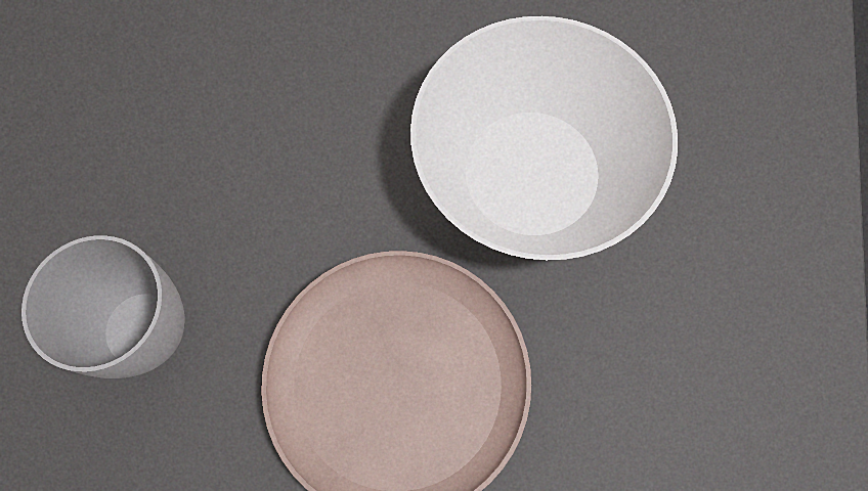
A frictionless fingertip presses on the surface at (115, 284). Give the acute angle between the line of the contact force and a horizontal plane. roughly 17 deg
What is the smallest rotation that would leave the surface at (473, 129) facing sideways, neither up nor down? roughly 31 deg
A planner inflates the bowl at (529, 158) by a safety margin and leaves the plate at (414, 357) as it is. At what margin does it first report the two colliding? roughly 2.6 centimetres
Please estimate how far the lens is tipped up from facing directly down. roughly 17 deg
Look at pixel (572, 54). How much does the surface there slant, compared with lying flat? roughly 64 deg
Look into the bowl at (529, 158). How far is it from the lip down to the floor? roughly 6.6 centimetres
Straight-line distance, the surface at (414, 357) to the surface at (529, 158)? roughly 16.3 centimetres
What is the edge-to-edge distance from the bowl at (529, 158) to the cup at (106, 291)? roughly 16.2 centimetres
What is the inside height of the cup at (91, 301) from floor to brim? roughly 8.1 centimetres
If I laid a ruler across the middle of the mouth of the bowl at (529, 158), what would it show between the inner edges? roughly 16.0 centimetres
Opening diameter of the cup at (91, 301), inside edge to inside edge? roughly 7.4 centimetres
